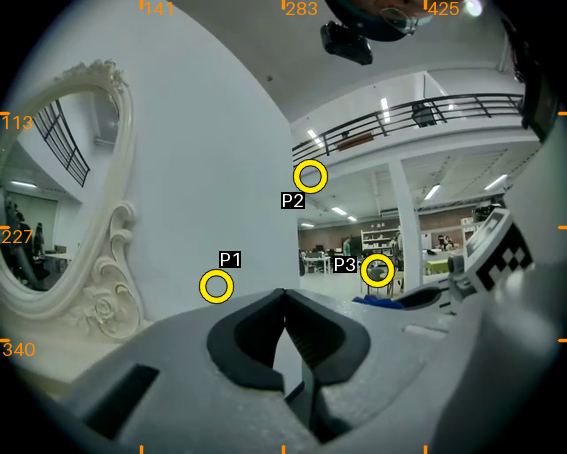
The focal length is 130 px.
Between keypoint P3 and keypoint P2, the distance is 255.9 centimetres.
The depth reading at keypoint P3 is 245.7 centimetres.
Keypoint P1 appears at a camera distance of 37.5 centimetres.
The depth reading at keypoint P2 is 284.6 centimetres.
